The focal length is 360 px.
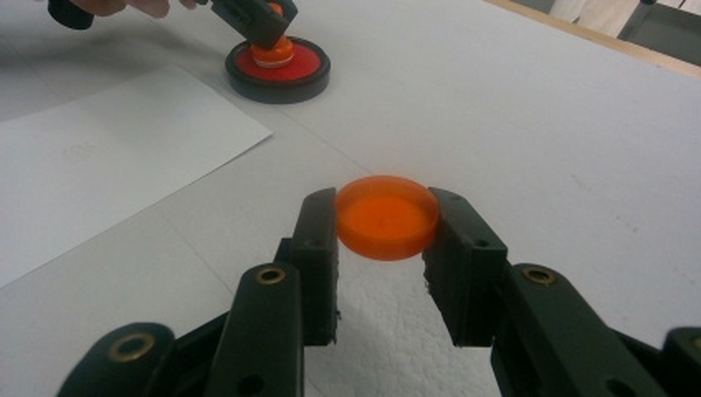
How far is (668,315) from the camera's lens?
0.492ft

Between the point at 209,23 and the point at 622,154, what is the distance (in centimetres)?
31.5

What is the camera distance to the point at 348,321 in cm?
13.6

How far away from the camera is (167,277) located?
5.57 inches

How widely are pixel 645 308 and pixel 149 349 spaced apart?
7.28 inches

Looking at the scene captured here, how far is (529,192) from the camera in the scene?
0.193 m

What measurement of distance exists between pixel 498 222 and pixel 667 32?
1545mm

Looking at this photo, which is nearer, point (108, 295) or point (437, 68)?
point (108, 295)

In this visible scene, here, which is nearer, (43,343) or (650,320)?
(43,343)

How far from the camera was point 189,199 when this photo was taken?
168 millimetres

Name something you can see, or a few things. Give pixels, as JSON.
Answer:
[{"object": "flat orange puck", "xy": [389, 217]}]

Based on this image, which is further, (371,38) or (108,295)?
(371,38)

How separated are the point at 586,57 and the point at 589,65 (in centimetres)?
1.5

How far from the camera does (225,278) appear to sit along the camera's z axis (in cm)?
14.3

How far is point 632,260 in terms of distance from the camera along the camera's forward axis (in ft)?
0.550

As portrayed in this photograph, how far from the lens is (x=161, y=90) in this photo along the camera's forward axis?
225 mm

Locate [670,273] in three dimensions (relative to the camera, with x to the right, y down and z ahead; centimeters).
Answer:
(14.8, 3.5, 16.5)

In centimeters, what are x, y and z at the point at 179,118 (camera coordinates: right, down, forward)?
(-9.9, -4.6, 20.7)
